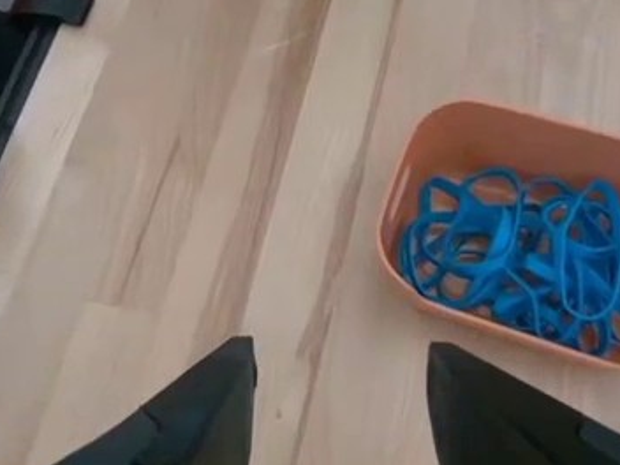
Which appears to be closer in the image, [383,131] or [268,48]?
[383,131]

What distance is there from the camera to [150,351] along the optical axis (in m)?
0.31

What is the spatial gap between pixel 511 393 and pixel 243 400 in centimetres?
3.8

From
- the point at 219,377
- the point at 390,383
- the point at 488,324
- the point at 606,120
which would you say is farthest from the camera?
the point at 606,120

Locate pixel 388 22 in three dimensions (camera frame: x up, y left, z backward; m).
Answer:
(0.137, -0.051, -0.382)

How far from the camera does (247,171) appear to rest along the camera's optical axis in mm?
348

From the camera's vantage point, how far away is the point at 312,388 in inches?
11.73

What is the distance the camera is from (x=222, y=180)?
0.35 metres

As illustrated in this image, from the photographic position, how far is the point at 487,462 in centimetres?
8.2

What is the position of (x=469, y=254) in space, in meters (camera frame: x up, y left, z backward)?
(-0.012, -0.085, -0.309)

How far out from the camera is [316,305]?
31.5cm

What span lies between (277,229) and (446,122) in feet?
0.36

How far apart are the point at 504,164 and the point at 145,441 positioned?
0.939 ft

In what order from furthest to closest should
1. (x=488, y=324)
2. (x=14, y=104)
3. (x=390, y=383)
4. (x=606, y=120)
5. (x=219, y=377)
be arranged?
(x=14, y=104) > (x=606, y=120) > (x=390, y=383) > (x=488, y=324) > (x=219, y=377)

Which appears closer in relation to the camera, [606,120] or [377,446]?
[377,446]

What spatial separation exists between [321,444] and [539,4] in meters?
0.31

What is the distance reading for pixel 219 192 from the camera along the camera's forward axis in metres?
0.34

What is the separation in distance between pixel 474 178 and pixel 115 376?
22.5 centimetres

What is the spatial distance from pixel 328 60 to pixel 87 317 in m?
0.22

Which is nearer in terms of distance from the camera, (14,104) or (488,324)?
(488,324)

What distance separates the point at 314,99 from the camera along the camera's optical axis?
36.4 cm

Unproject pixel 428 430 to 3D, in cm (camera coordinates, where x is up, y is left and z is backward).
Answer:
(-10.0, -6.0, -28.6)

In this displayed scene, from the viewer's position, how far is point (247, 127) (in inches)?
14.18
